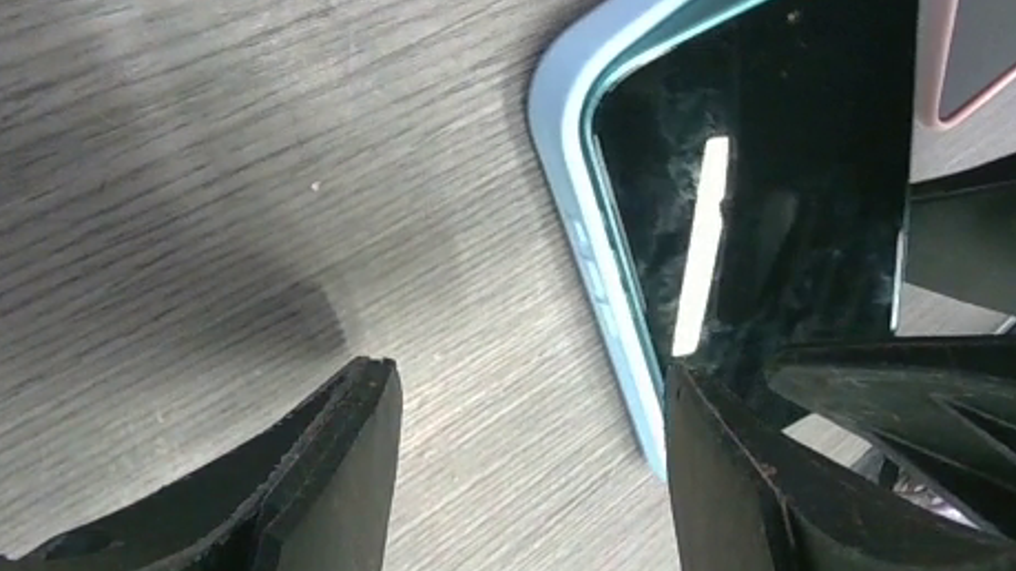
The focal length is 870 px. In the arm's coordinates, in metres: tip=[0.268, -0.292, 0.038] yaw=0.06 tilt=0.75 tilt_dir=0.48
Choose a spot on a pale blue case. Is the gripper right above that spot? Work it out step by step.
Pale blue case: at (583, 52)
Going straight down, the gripper lands at: (445, 313)
Error right in the picture ≈ 0.023 m
Error up in the picture ≈ 0.049 m
Picture right, in the arm's axes = (cos(yaw), sin(yaw)) = (cos(0.06), sin(0.06)) = (0.998, 0.060)
Picture up, in the arm's axes = (-sin(yaw), cos(yaw)) = (-0.060, 0.998)
Move = error right · picture right + error up · picture up = 0.023 · (0.998, 0.060) + 0.049 · (-0.060, 0.998) = (0.020, 0.050) m
New position = tip + move = (0.268, -0.292) + (0.020, 0.050) = (0.288, -0.242) m
Length of the move = √(0.020² + 0.050²) = 0.054 m
Lined up (within 0.02 m)? 0.054 ≥ 0.02, so no
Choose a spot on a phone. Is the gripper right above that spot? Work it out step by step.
Phone: at (747, 136)
Going straight down, the gripper lands at: (445, 313)
Error right in the picture ≈ 0.057 m
Error up in the picture ≈ 0.028 m
Picture right, in the arm's axes = (cos(yaw), sin(yaw)) = (cos(0.06), sin(0.06)) = (0.998, 0.060)
Picture up, in the arm's axes = (-sin(yaw), cos(yaw)) = (-0.060, 0.998)
Move = error right · picture right + error up · picture up = 0.057 · (0.998, 0.060) + 0.028 · (-0.060, 0.998) = (0.055, 0.031) m
New position = tip + move = (0.268, -0.292) + (0.055, 0.031) = (0.323, -0.261) m
Length of the move = √(0.055² + 0.031²) = 0.063 m
Lined up (within 0.02 m)? 0.063 ≥ 0.02, so no
